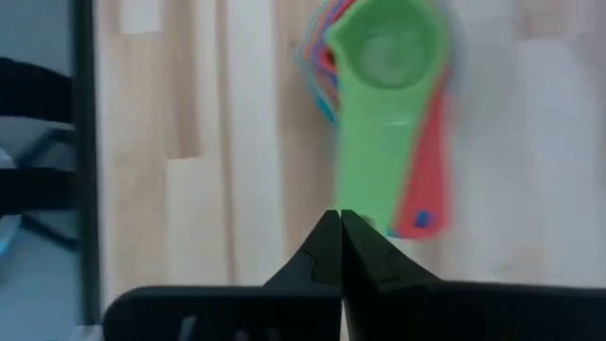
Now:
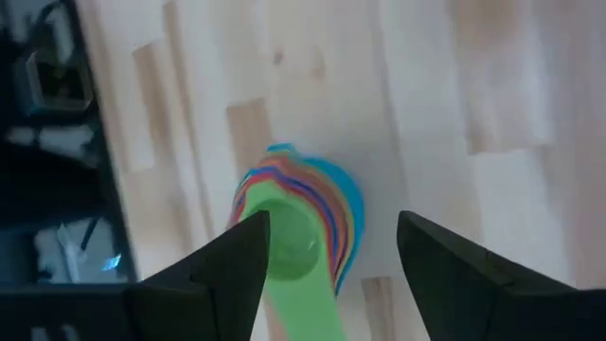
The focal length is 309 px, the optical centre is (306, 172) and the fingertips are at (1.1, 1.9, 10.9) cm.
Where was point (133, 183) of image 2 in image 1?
[120, 49]
